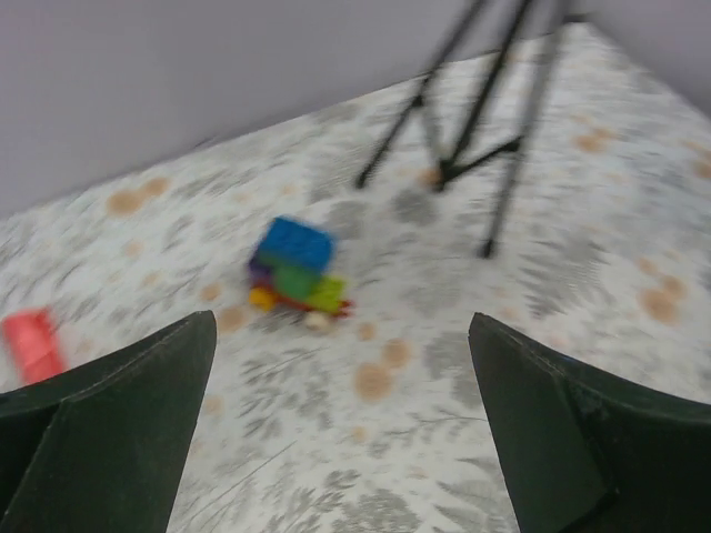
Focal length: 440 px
Query: Could you figure out which of the spot at pixel column 669, row 70 and the stacked toy blocks at column 294, row 272 is farther away?
A) the spot at pixel column 669, row 70 B) the stacked toy blocks at column 294, row 272
Result: A)
Query: nearer the camera? the spot at pixel column 172, row 108 or the spot at pixel column 382, row 37
A) the spot at pixel column 382, row 37 B) the spot at pixel column 172, row 108
Result: B)
Query: What's the depth to the spot at pixel column 179, row 102?
A) 231 mm B) 506 mm C) 1110 mm D) 2435 mm
Result: B)
